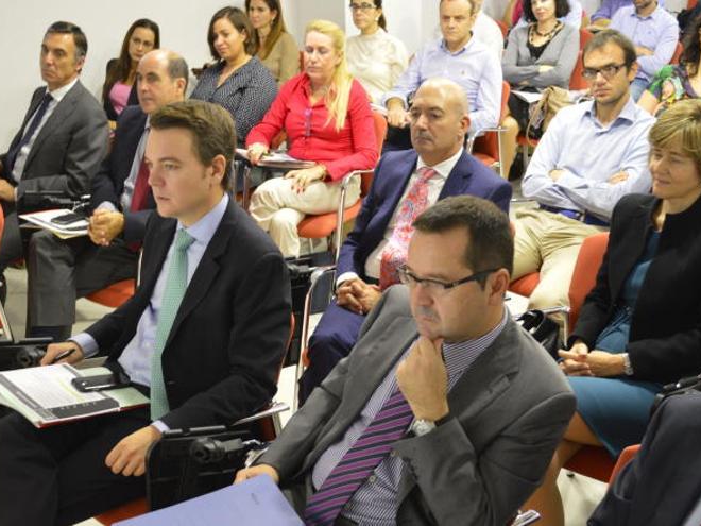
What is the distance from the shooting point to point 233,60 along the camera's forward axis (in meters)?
5.40

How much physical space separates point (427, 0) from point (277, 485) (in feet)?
19.6

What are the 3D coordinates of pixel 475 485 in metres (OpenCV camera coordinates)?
(0.22, 0.40, 1.70)

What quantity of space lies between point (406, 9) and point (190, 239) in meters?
5.23

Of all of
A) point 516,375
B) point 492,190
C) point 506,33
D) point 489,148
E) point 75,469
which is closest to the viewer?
point 516,375

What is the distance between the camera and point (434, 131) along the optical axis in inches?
130

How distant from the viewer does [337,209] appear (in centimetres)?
459

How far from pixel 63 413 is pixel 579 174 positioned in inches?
102

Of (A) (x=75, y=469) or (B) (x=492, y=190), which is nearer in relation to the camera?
(A) (x=75, y=469)

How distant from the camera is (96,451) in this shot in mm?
2258

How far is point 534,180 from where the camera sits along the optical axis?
4020 millimetres

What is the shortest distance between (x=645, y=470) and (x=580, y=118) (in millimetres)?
2618

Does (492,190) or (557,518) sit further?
(492,190)

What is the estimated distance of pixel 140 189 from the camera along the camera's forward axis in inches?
156

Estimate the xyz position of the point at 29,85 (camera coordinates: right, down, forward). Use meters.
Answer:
(-2.12, -1.17, 6.09)

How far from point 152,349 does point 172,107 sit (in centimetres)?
64

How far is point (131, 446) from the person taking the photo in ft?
7.02

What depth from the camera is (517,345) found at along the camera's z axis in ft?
6.07

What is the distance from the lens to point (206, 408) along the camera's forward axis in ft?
7.24

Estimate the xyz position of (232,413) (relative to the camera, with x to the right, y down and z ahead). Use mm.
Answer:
(-284, 362, 2233)

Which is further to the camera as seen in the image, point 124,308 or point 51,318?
point 51,318

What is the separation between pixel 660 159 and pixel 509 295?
3.27ft

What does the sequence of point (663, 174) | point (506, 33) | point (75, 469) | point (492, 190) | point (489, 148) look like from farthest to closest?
point (506, 33) → point (489, 148) → point (492, 190) → point (663, 174) → point (75, 469)
